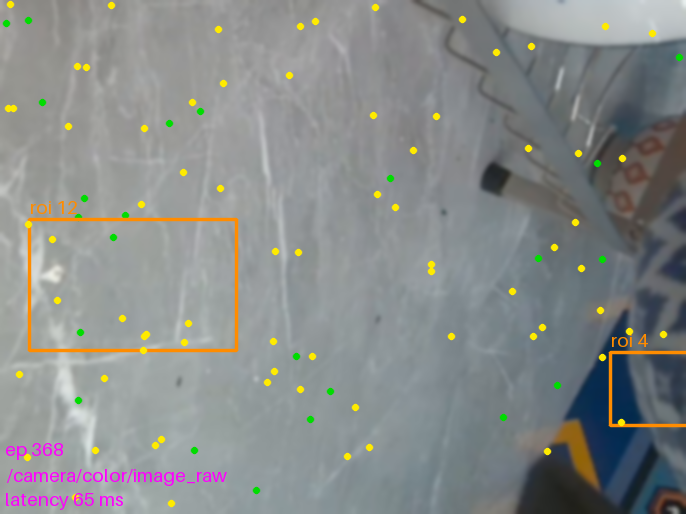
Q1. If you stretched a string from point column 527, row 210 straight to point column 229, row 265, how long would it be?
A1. 286 mm.

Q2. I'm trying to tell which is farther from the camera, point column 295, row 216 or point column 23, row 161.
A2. Point column 295, row 216.

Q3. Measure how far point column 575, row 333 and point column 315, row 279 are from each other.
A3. 459 mm.

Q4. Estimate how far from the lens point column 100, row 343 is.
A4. 240 mm.

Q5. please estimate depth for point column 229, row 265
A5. 277 mm.

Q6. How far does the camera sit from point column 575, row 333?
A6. 734 mm.

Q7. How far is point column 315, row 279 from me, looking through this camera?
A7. 332 mm.

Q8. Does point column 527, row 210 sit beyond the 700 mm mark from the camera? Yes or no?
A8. No.

